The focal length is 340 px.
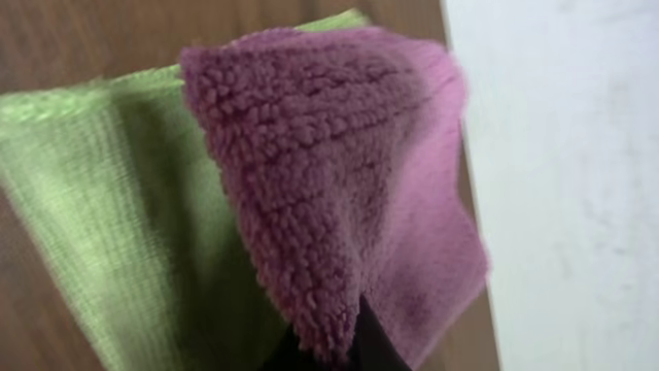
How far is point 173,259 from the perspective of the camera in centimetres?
11.5

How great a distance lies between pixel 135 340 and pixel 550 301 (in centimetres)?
31.2

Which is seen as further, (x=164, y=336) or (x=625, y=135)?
(x=625, y=135)

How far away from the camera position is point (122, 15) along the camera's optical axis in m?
0.110

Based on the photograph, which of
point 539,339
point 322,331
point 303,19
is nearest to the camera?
point 322,331

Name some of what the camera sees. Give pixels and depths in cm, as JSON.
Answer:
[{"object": "lime-green cloth", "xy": [103, 237], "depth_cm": 10.4}]

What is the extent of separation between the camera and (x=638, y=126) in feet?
0.695

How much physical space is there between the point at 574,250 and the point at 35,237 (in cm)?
32.5

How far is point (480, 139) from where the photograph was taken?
275 mm

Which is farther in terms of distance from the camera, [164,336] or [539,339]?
[539,339]

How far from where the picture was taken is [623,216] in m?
0.233

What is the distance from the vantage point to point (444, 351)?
24.6 centimetres

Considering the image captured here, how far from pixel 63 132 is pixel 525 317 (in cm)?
35.8

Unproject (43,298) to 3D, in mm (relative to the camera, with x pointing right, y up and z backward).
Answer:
(-88, -34, -100)

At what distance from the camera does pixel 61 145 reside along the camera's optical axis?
0.316 ft

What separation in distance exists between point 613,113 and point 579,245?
0.102 m

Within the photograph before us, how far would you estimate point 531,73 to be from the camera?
0.240 metres

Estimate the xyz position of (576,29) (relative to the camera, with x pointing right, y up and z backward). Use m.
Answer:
(0.159, 0.102, -0.216)
